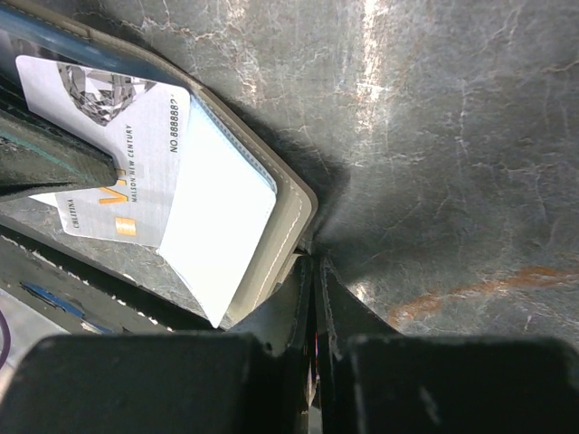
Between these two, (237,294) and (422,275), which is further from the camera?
(237,294)

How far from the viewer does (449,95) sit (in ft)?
0.30

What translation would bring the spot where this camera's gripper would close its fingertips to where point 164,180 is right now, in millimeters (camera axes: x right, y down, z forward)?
(-60, -33, 14)

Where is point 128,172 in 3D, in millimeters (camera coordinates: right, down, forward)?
(-65, -18, 164)

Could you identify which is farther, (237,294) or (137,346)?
(237,294)

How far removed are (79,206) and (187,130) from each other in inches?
2.94

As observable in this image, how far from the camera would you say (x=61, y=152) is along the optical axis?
147mm

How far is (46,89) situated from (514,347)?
158 mm

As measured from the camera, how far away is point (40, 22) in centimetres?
13.8

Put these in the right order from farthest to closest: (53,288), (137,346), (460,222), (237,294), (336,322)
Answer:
(53,288), (237,294), (460,222), (336,322), (137,346)

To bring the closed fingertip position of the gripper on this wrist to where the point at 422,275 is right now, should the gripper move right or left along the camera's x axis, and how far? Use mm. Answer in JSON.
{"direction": "right", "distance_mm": 35}

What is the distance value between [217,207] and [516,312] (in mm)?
110

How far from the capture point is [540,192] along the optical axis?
0.304 ft

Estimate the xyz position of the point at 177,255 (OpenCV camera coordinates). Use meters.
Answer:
(-0.052, 0.018, 0.189)

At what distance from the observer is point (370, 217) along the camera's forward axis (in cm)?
12.6

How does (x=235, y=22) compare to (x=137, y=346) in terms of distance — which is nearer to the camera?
(x=137, y=346)

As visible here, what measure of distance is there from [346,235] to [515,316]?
0.06 m

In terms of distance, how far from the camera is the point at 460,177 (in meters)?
0.10

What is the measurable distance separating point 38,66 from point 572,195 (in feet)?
0.54

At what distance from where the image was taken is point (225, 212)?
0.15m

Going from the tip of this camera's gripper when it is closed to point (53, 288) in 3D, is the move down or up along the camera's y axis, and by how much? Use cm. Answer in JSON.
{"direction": "down", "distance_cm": 4.9}

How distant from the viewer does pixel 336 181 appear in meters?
0.13

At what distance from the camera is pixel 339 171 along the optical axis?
123mm

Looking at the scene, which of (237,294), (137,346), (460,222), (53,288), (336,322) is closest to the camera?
(137,346)

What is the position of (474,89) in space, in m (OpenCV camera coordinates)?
(0.044, -0.030, 0.089)

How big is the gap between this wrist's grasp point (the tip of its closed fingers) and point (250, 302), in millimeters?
44

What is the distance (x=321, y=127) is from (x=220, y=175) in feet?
0.15
